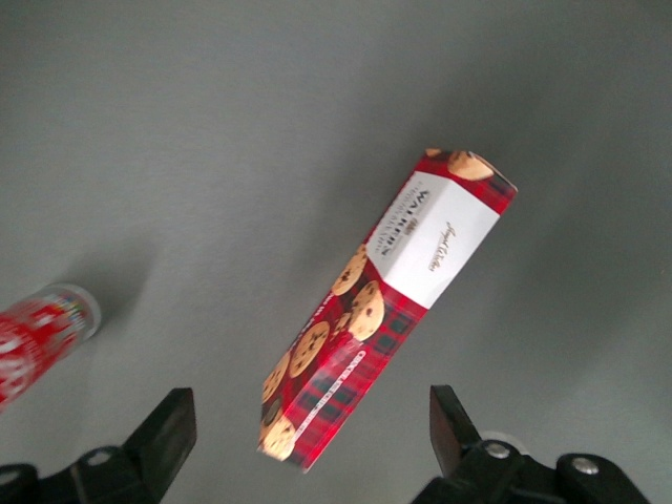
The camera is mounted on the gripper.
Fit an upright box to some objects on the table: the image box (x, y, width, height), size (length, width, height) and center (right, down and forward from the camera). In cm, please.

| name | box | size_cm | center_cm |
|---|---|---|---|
| red cookie box | [259, 149, 258, 322] | [22.5, 4.5, 8.8] | [2.2, 3.4, 28.8] |

